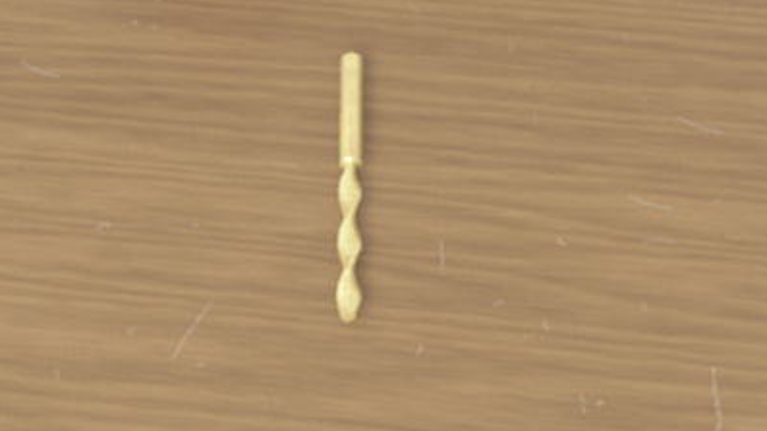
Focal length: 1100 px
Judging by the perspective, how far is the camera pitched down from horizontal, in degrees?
approximately 61°
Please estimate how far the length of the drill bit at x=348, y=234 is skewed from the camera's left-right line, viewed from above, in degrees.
approximately 90°
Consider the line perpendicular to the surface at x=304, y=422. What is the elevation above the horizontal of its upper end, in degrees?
approximately 90°
